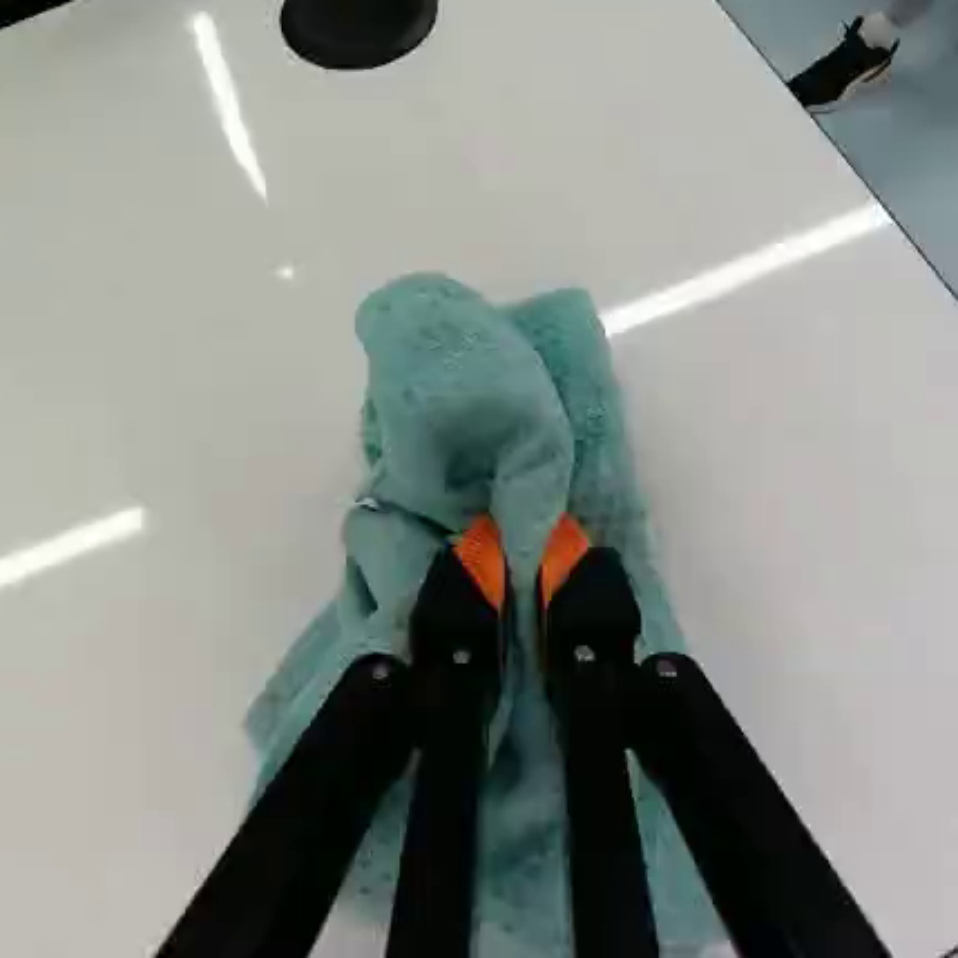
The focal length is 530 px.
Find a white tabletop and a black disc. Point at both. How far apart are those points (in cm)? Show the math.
White tabletop: at (52, 367), depth ≈ 24.2 cm
Black disc: at (360, 14), depth ≈ 30.1 cm
Difference in the image plane ≈ 24.4 cm
Depth difference = 30.1 − 24.2 = 5.9 cm
Distance = √(difference in the image plane² + depth difference²) = √(24.4² + 5.9²) = 25.1 cm
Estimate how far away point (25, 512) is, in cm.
22.2
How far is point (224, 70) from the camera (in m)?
0.29
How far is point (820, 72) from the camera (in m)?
1.23
